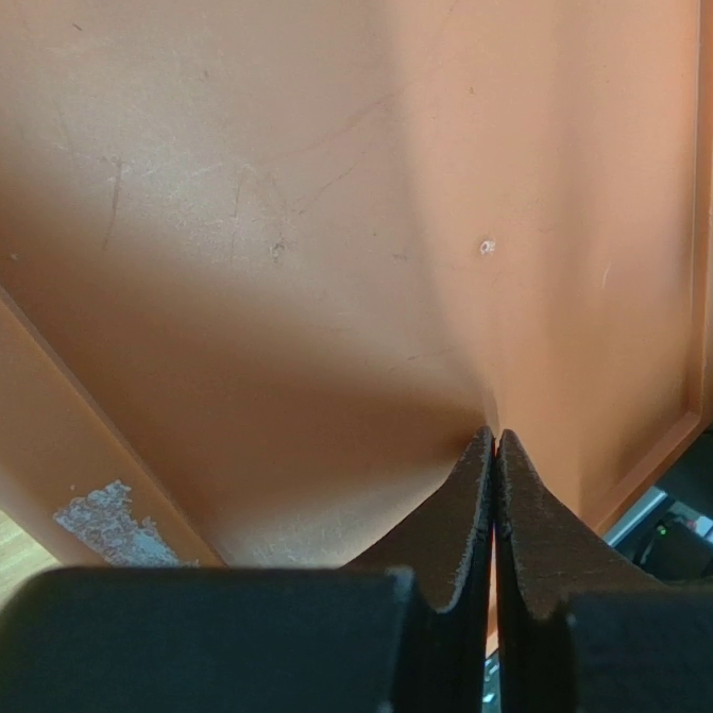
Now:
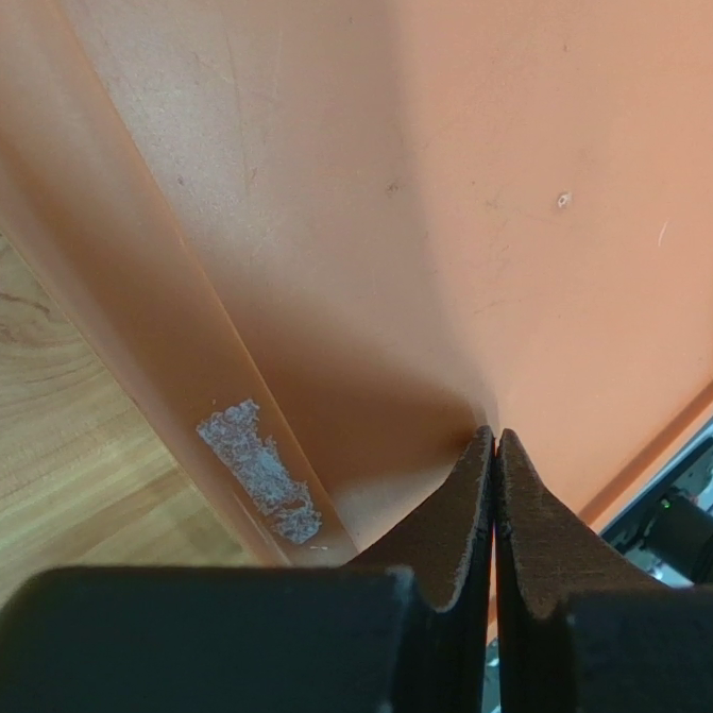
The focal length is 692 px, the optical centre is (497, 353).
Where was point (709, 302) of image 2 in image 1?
[668, 339]
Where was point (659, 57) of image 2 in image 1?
[584, 94]
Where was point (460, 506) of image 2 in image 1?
on the gripper
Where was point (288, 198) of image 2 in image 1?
[149, 264]
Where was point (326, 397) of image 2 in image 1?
[218, 469]
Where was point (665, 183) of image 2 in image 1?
[605, 222]
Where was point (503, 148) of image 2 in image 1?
[407, 197]
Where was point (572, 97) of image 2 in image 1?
[485, 140]
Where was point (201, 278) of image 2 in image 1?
[42, 358]
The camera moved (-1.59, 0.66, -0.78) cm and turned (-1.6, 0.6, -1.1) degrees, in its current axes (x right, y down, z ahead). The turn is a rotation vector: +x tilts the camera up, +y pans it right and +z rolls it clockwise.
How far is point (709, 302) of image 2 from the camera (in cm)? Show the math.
Same point in image 1: (668, 339)
Lens distortion: small
With the camera's turn undone = (668, 339) rotated by (1.6, -0.6, 1.1) degrees = (661, 323)
Parallax in x = 661 − 709 = -48 px
Pixels from centre = 661 − 497 = 164 px
Depth = (focal length × move right − pixels from centre × move ahead) ÷ parallax = (692 × (-1.59) − 164 × (-0.78)) ÷ (-48) = (-1100.28 − (-127.92)) ÷ (-48) = -972.36 ÷ (-48) = 20.3 cm
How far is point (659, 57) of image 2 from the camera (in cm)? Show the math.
Same point in image 1: (584, 94)
Lens distortion: small
With the camera's turn undone = (584, 94) rotated by (1.6, -0.6, 1.1) degrees = (583, 74)
Parallax in x = 583 − 659 = -76 px
Pixels from centre = 583 − 497 = 86 px
Depth = (focal length × move right − pixels from centre × move ahead) ÷ parallax = (692 × (-1.59) − 86 × (-0.78)) ÷ (-76) = (-1100.28 − (-67.08)) ÷ (-76) = -1033.2 ÷ (-76) = 13.6 cm
